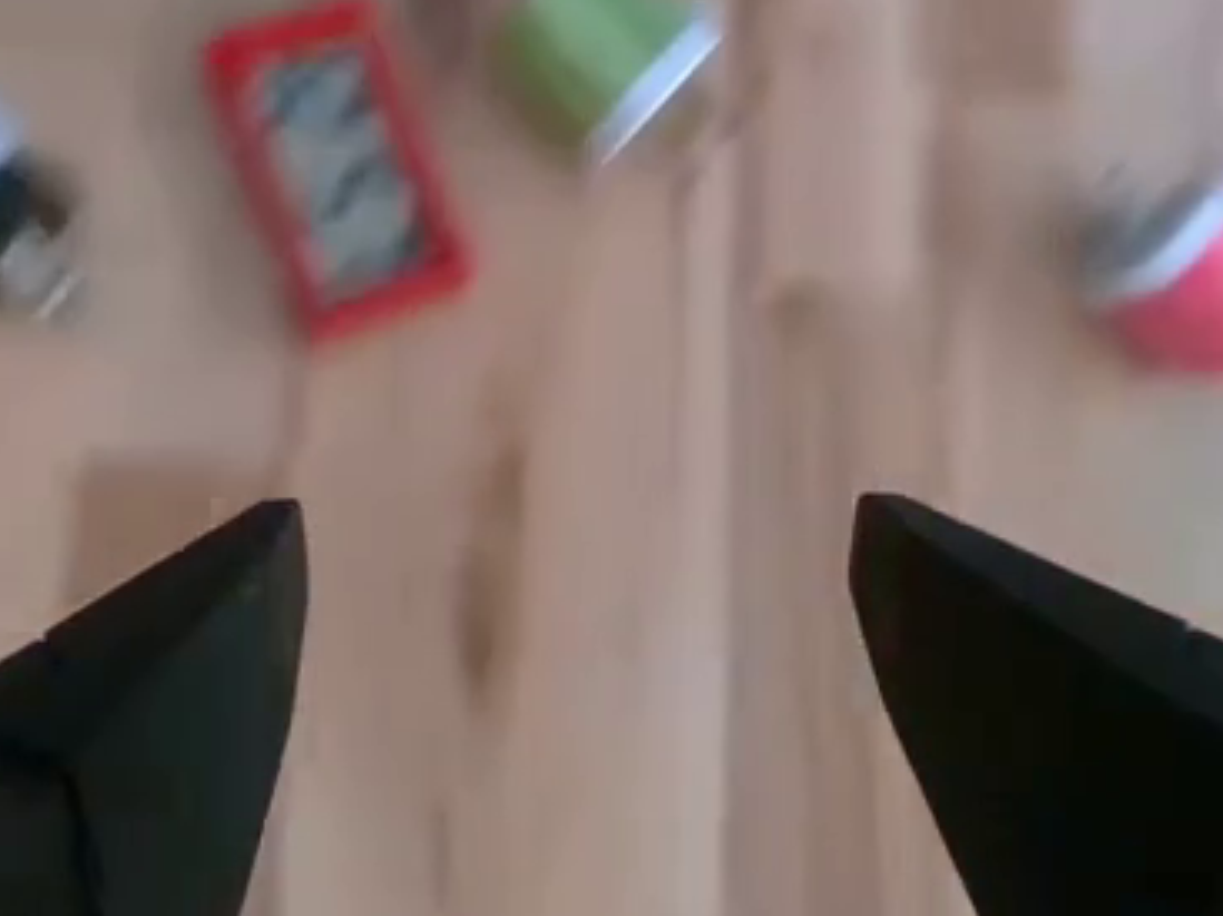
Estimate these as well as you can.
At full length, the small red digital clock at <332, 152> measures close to 6.2 centimetres.
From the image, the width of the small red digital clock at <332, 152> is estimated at 3.6 centimetres.
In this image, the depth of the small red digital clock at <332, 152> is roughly 21.4 centimetres.
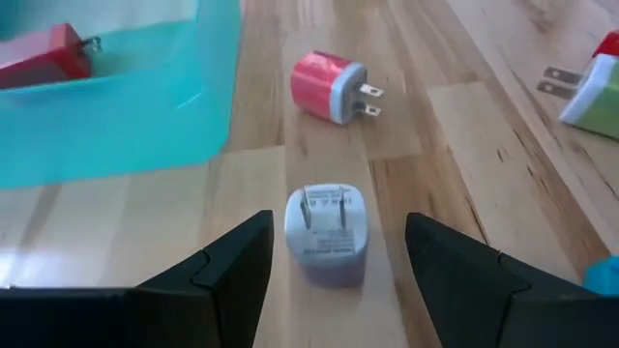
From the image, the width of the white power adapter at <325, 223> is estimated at 3.0 centimetres.
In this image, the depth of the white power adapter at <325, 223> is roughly 11.4 centimetres.
